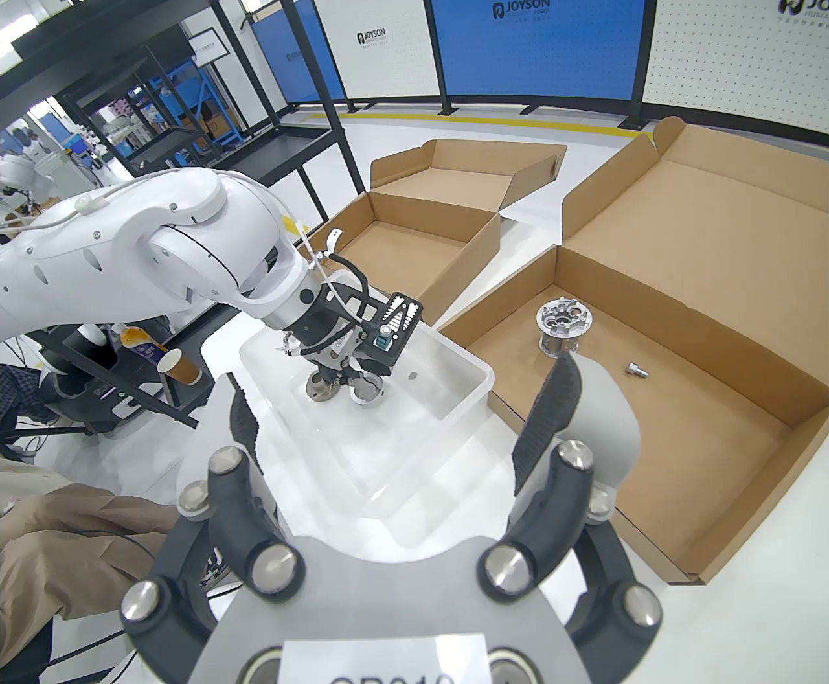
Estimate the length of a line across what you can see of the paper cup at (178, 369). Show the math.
Physical span ≈ 11.3 cm
Opposite edges: (164, 355), (193, 384)
Apparent span = √((193 - 164)² + (384 - 355)²) = 41 px
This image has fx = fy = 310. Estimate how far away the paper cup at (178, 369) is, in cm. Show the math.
Distance = focal length · physical span / apparent span = 310 · 11.3 / 41 = 85.4 cm
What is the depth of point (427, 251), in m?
0.586
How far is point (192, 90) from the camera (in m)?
2.613
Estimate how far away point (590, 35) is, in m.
1.420
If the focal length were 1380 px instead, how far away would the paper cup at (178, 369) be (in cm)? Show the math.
Distance = focal length · physical span / apparent span = 1380 · 11.3 / 41 = 380.3 cm
